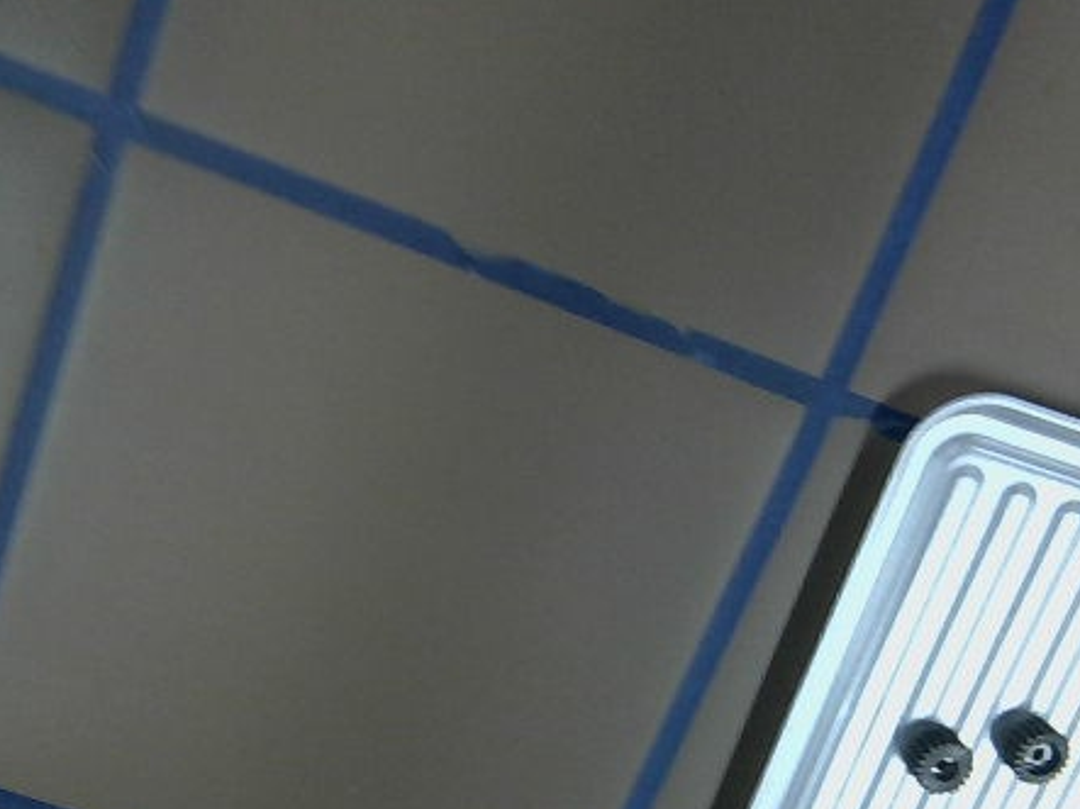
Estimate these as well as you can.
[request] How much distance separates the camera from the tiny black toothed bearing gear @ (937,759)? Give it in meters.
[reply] 0.40 m, roughly.
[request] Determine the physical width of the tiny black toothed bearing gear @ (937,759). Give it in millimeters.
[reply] My estimate is 27 mm.
